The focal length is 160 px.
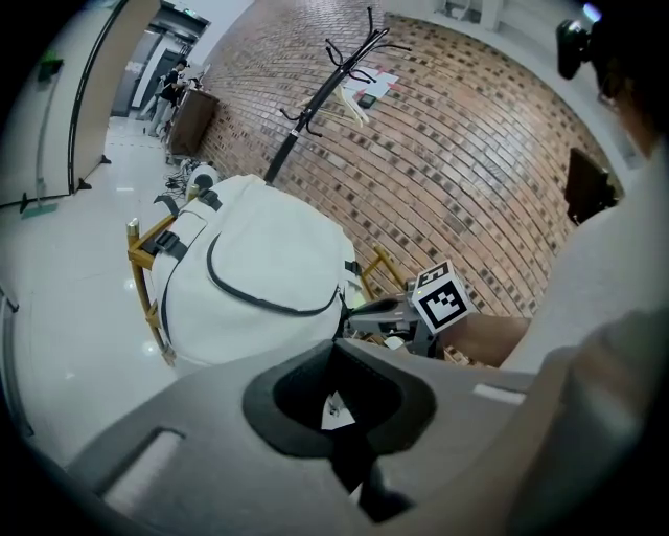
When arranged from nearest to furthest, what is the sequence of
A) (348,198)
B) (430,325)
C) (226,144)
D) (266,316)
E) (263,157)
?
(430,325)
(266,316)
(348,198)
(263,157)
(226,144)

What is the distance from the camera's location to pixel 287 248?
297 mm

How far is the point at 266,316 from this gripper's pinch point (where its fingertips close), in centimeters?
18.4

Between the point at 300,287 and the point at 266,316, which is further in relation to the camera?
the point at 300,287

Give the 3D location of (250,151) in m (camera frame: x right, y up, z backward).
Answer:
(-0.771, 1.053, -1.149)

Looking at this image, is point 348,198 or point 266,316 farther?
point 348,198

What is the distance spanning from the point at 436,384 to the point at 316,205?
105.7cm

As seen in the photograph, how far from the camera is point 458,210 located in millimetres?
662

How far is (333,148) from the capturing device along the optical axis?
0.85 metres

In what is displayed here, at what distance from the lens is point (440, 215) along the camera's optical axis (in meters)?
0.71

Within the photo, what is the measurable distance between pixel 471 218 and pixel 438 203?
0.630ft

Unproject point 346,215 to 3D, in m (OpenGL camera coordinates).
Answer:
(0.069, 0.310, -0.922)

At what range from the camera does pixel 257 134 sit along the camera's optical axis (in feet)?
3.55

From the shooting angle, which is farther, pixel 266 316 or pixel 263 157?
pixel 263 157

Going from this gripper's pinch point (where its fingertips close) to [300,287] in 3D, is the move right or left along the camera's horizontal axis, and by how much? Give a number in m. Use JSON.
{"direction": "left", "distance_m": 0.070}

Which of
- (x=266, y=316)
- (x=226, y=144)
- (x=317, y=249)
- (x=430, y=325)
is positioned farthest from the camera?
(x=226, y=144)

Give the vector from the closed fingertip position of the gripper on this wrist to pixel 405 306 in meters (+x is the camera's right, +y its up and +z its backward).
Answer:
(0.107, -0.012, -0.133)

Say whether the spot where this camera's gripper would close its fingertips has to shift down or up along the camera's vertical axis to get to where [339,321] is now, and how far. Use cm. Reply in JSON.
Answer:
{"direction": "down", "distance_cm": 6.2}

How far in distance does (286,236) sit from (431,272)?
272 mm

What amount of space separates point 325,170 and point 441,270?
3.160 feet

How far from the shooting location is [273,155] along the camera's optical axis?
1.05 m

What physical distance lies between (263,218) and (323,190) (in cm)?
76.2

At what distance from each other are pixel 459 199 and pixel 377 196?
1.427 ft

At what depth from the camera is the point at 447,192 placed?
26.15 inches

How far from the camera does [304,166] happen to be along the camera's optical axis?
3.165 feet

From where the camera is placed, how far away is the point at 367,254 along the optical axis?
920 mm

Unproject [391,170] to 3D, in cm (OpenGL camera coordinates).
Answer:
(30.9, 52.8, -75.8)
